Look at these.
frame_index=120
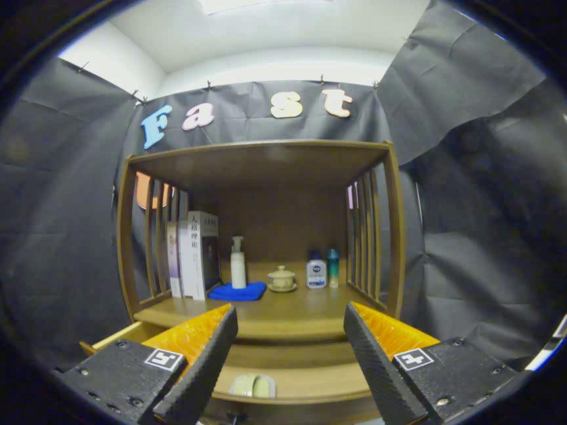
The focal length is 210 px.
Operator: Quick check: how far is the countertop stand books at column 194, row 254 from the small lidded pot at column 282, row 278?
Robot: around 0.260 metres
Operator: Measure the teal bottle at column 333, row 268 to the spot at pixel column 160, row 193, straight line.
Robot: around 0.571 metres
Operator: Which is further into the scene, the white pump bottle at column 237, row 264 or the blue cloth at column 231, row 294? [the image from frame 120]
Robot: the white pump bottle
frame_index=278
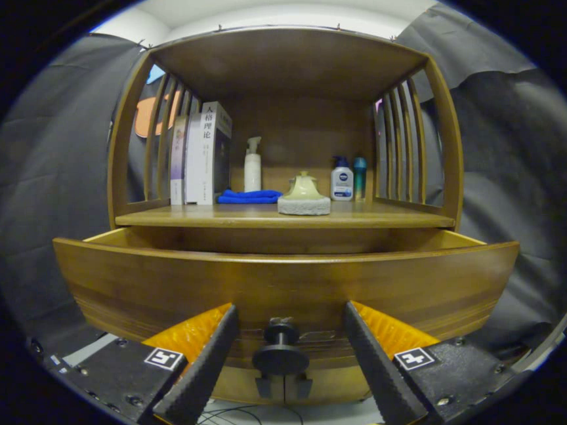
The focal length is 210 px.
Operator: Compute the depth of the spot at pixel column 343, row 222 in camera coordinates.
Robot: around 0.248 metres
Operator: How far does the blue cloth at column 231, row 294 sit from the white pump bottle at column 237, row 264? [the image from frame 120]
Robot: around 0.124 metres
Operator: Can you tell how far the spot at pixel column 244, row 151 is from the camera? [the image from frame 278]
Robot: around 0.571 metres
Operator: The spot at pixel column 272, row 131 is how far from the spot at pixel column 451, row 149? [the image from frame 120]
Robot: around 0.934 metres
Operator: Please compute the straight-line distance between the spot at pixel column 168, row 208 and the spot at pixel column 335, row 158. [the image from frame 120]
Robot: around 0.463 metres
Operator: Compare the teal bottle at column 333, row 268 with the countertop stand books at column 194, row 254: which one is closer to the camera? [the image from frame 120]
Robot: the countertop stand books
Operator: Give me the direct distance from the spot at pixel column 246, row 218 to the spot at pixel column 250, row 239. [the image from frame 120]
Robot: around 0.079 metres
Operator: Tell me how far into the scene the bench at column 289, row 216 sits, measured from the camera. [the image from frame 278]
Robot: around 0.270 metres
